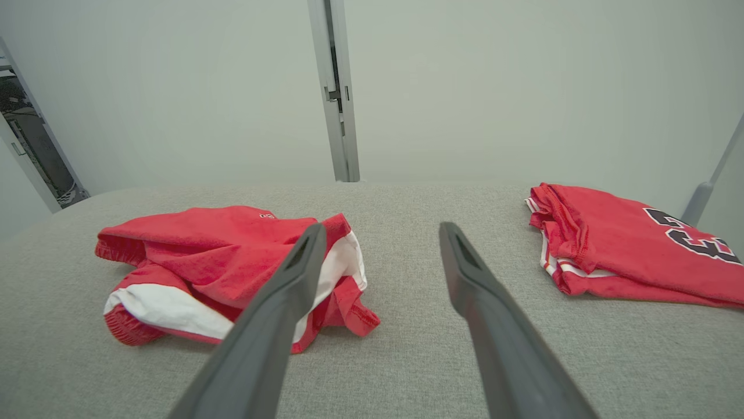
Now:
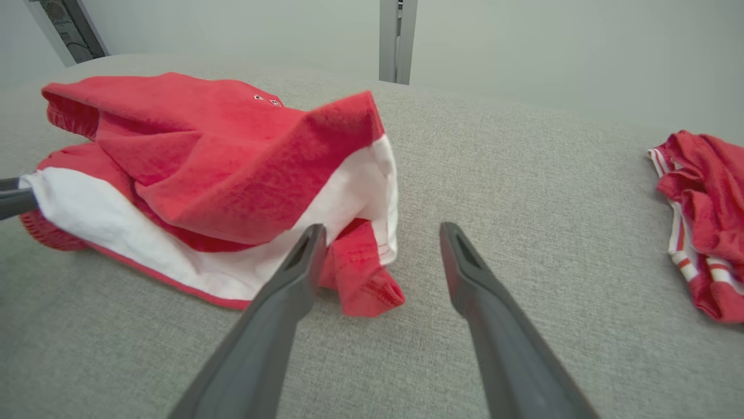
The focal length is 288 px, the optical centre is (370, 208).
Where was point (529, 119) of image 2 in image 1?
[446, 193]
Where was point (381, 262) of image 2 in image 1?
[360, 290]
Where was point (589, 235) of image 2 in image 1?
[490, 262]
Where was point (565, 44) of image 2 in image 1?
[466, 132]
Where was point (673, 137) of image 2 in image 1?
[532, 190]
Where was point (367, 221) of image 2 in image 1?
[349, 276]
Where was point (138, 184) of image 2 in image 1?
[195, 285]
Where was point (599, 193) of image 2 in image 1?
[494, 234]
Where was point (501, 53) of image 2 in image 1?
[423, 145]
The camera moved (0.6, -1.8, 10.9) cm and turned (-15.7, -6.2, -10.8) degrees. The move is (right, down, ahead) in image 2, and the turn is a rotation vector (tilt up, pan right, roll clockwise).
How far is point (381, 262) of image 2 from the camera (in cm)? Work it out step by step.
Match in image 1: (360, 290)
Lens distortion: small
Corrected for the turn = (360, 290) rotated by (15.7, 6.2, 10.8) degrees = (384, 209)
Parallax in y = 209 − 262 = -53 px
Pixels from centre = 209 − 208 = 1 px
Depth = (focal length × move down − pixels from centre × move ahead) / parallax = (288 × (-1.8) − 1 × 10.9) / (-53) = (-518.4 − 10.9) / (-53) = -529.3 / (-53) = 10.0 cm
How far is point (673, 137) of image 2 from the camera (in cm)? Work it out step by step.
Match in image 1: (532, 190)
Lens distortion: too large to triangulate
Depth ≈ 23.8 cm
